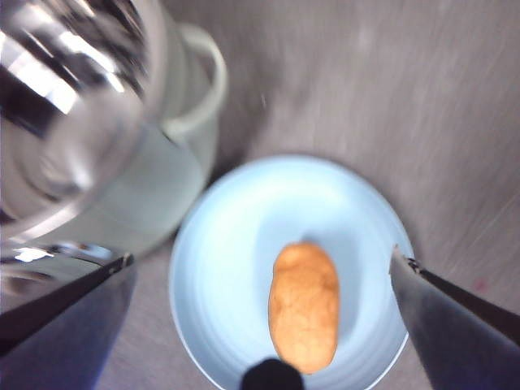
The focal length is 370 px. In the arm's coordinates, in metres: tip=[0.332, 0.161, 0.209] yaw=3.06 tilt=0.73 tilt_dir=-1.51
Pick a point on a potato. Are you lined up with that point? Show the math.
Potato: pixel (304, 296)
Spot straight below the gripper: (288, 295)
Error right in the picture ≈ 0.010 m
Error up in the picture ≈ -0.001 m
Picture right, in the arm's axes = (cos(yaw), sin(yaw)) = (cos(3.06), sin(3.06)) = (-0.997, 0.082)
Picture up, in the arm's axes = (-sin(yaw), cos(yaw)) = (-0.082, -0.997)
Move = error right * picture right + error up * picture up = 0.010 * (-0.997, 0.082) + (-0.001) * (-0.082, -0.997) = (-0.010, 0.002) m
Target = tip + move = (0.332, 0.161) + (-0.010, 0.002) = (0.322, 0.163) m
Distance to move = sqrt((-0.010)^2 + 0.002^2) = 0.010 m
Lined up (within 0.02 m)? 0.010 < 0.02, so yes
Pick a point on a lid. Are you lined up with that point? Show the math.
Lid: pixel (82, 76)
Spot straight below the gripper: (288, 295)
Error right in the picture ≈ -0.201 m
Error up in the picture ≈ 0.209 m
Picture right, in the arm's axes = (cos(yaw), sin(yaw)) = (cos(3.06), sin(3.06)) = (-0.997, 0.082)
Picture up, in the arm's axes = (-sin(yaw), cos(yaw)) = (-0.082, -0.997)
Move = error right * picture right + error up * picture up = -0.201 * (-0.997, 0.082) + 0.209 * (-0.082, -0.997) = (0.183, -0.225) m
Target = tip + move = (0.332, 0.161) + (0.183, -0.225) = (0.515, -0.064) m
Distance to move = sqrt(0.183^2 + (-0.225)^2) = 0.290 m
Lined up (within 0.02 m)? 0.290 >= 0.02, so no
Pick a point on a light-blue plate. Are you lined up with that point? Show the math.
Light-blue plate: pixel (275, 202)
Spot straight below the gripper: (288, 295)
Error right in the picture ≈ -0.015 m
Error up in the picture ≈ 0.085 m
Picture right, in the arm's axes = (cos(yaw), sin(yaw)) = (cos(3.06), sin(3.06)) = (-0.997, 0.082)
Picture up, in the arm's axes = (-sin(yaw), cos(yaw)) = (-0.082, -0.997)
Move = error right * picture right + error up * picture up = -0.015 * (-0.997, 0.082) + 0.085 * (-0.082, -0.997) = (0.008, -0.086) m
Target = tip + move = (0.332, 0.161) + (0.008, -0.086) = (0.340, 0.075) m
Distance to move = sqrt(0.008^2 + (-0.086)^2) = 0.086 m
Lined up (within 0.02 m)? 0.086 >= 0.02, so no
